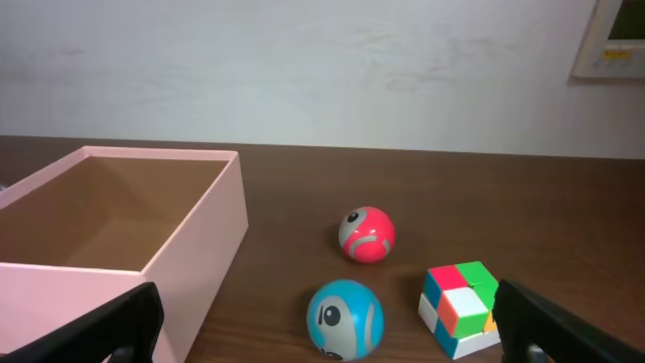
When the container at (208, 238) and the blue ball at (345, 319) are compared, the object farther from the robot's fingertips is the container.
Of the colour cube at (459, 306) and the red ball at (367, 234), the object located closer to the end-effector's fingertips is the colour cube.
